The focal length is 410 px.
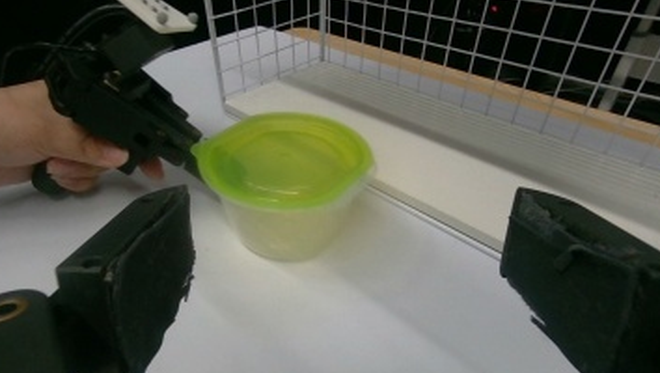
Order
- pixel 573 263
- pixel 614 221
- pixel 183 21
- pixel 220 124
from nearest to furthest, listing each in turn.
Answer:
pixel 573 263 < pixel 183 21 < pixel 614 221 < pixel 220 124

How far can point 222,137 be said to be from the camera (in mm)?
281

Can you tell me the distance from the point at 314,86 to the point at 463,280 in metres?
0.27

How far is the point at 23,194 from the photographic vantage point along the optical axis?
0.31 m

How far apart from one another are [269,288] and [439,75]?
0.40 metres

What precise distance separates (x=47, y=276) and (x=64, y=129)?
3.73 inches

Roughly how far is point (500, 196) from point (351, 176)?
12.1 cm

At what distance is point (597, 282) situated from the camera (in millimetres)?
70

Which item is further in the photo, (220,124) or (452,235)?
(220,124)

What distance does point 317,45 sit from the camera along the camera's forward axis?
58.7 cm

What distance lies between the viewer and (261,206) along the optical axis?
0.23m

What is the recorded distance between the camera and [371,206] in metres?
0.31

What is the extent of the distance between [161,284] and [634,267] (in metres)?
0.08

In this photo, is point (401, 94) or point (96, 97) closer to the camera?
point (96, 97)

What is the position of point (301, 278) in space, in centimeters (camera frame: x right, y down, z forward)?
(-1.8, 5.8, 25.2)

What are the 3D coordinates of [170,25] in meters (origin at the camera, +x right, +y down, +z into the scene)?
(-0.097, -0.098, 0.242)

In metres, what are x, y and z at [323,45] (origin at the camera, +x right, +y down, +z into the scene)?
(-0.009, -0.174, 0.502)

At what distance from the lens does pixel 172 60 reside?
542 mm

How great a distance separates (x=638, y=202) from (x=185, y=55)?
53.4 centimetres

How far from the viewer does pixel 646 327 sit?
0.212ft

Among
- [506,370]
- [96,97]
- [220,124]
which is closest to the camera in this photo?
[506,370]

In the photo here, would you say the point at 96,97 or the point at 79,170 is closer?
the point at 96,97

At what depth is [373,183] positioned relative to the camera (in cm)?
31.9
